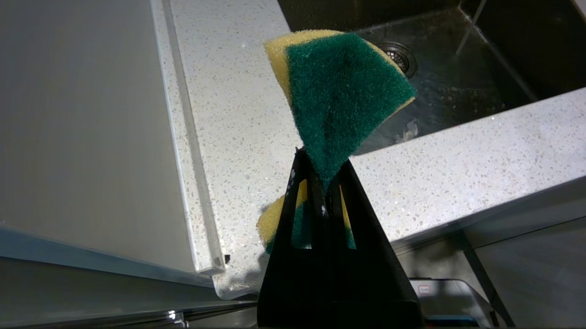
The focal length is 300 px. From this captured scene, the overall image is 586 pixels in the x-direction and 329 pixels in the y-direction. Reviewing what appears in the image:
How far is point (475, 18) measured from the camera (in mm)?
656

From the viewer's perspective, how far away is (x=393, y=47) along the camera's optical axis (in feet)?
2.138

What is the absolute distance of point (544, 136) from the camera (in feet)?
1.061

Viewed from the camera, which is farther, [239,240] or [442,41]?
[442,41]

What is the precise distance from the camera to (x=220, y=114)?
326 mm

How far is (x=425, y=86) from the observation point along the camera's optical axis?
61.3cm

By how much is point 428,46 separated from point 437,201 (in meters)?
0.487

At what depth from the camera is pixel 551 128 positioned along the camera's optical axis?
327mm

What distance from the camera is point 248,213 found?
0.287 meters

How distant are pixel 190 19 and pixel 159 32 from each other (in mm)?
65

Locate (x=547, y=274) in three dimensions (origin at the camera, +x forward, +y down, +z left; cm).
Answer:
(71.5, 26.1, -60.5)

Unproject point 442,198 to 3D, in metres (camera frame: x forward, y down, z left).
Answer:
(0.294, 0.033, -0.145)

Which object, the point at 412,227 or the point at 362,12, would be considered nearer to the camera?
the point at 412,227

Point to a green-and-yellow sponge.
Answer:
(339, 90)

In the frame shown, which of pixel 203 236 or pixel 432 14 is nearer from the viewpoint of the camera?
pixel 203 236

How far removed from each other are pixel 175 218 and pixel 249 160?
0.309 feet

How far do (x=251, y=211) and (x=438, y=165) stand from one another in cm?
19.6

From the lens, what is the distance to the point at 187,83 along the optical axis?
1.109ft
